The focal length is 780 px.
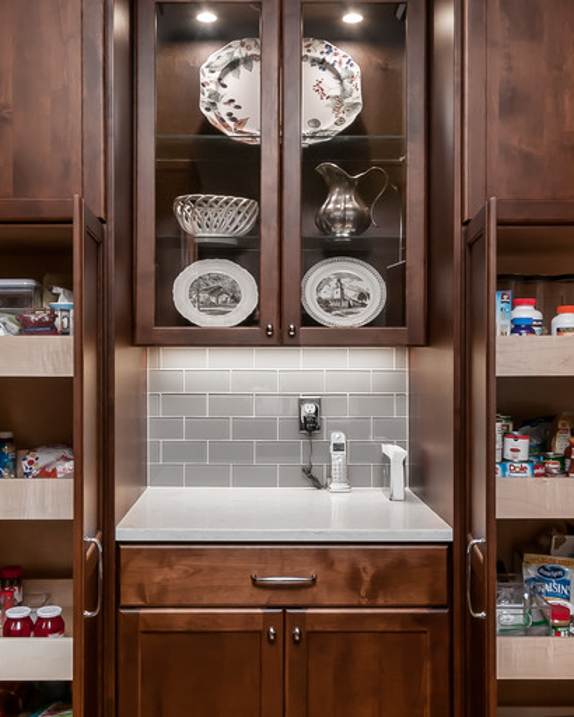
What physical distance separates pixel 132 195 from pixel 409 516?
123 cm

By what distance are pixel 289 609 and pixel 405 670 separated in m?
0.34

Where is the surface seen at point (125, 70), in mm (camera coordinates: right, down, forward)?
(-457, -809, 2194)

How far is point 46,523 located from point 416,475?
1.20 metres

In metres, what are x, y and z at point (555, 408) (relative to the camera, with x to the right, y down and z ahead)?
(0.87, 0.16, 2.55)

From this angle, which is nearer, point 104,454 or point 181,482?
point 104,454

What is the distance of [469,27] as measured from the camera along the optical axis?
2.02 m

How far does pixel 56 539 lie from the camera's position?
2.45 meters

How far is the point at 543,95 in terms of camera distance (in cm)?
203

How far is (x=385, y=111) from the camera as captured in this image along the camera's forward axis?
237 cm

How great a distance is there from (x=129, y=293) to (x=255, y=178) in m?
0.51

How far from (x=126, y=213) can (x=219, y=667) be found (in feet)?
4.18

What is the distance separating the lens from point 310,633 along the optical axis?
2.01 m

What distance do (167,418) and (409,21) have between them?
4.82 ft

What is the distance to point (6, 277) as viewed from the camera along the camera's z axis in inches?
91.8

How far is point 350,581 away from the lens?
2024mm

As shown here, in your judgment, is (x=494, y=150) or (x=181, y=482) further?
(x=181, y=482)

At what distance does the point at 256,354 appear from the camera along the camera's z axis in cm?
266

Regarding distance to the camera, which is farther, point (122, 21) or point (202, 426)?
point (202, 426)

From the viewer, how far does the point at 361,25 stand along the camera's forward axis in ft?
7.76

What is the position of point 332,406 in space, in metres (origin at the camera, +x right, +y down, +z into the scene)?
(0.15, 0.17, 2.67)
